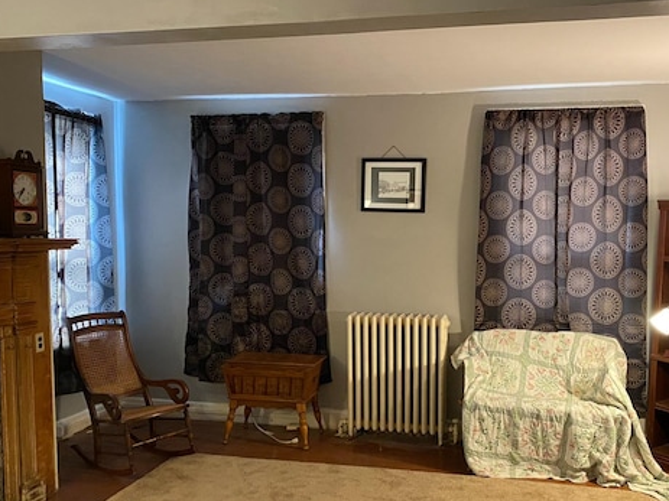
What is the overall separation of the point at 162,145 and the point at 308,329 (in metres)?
1.79

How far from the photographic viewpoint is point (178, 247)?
509 cm

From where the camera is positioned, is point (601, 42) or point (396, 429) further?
point (396, 429)

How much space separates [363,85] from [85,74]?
1.72m

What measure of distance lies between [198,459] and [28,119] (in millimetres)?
2197

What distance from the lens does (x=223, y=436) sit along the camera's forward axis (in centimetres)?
460

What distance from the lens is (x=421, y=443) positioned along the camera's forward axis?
14.4 ft

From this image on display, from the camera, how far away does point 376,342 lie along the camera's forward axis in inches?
175

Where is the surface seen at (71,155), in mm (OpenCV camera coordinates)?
(-1765, -637, 4583)

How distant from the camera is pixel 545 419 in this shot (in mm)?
3654

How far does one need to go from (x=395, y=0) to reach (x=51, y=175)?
10.5ft

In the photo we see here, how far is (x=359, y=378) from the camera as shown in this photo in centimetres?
447

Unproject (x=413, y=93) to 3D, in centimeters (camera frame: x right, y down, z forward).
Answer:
(55, -108, 452)

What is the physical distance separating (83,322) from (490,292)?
2.80 meters

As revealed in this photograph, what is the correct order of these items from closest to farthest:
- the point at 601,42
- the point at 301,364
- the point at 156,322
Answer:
the point at 601,42 < the point at 301,364 < the point at 156,322

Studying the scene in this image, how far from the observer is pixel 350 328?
4.49 metres

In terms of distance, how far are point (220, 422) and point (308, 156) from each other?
82.6 inches

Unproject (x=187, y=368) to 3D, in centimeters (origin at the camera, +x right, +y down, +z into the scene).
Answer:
(-112, 91, 502)

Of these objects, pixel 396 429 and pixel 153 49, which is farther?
pixel 396 429

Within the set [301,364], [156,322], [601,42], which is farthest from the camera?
[156,322]

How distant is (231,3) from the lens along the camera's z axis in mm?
2078

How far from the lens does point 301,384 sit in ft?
14.0

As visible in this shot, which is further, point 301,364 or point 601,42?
point 301,364
